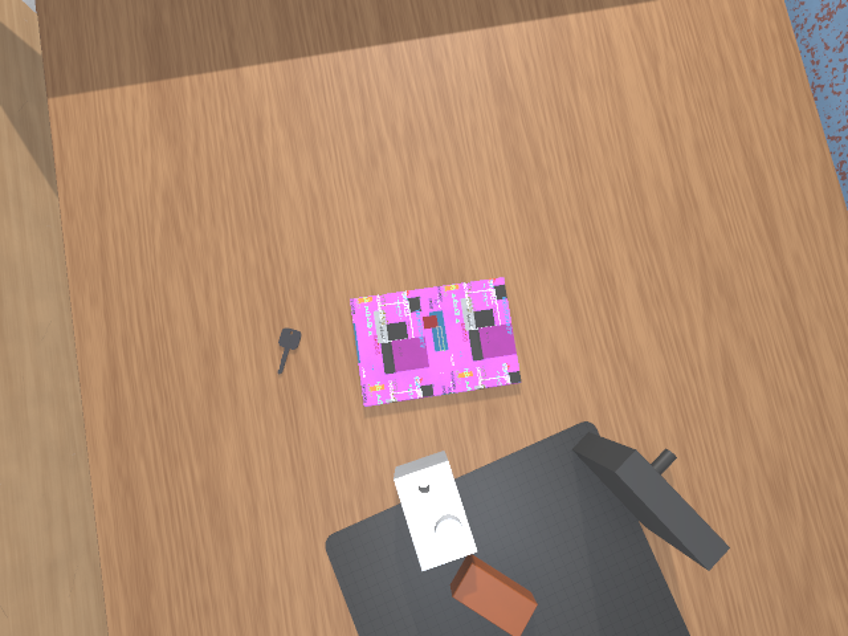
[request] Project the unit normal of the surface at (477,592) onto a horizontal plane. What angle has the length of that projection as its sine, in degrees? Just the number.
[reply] 0
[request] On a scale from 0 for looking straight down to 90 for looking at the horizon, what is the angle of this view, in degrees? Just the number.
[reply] 6
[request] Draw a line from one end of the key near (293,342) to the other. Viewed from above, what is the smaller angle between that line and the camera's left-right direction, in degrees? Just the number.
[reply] 75
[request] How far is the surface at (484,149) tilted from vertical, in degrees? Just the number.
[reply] 90
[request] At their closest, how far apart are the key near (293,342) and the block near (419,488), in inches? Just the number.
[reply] 7.0
